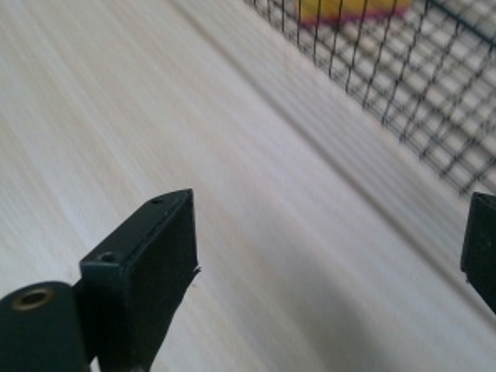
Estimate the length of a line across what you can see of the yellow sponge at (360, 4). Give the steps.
Actual span ≈ 7.1 cm
Endpoints: (294, 4), (409, 4)
Apparent span = 409 - 294 = 115 px
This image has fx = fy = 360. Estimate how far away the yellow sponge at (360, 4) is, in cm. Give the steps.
Distance = focal length * actual span / apparent span = 360 * 7.1 / 115 = 22.2 cm
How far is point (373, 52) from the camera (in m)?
0.209
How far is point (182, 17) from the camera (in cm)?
22.0
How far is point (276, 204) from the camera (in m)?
0.172
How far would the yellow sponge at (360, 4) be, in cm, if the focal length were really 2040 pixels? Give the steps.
Distance = focal length * actual span / apparent span = 2040 * 7.1 / 115 = 125.9 cm
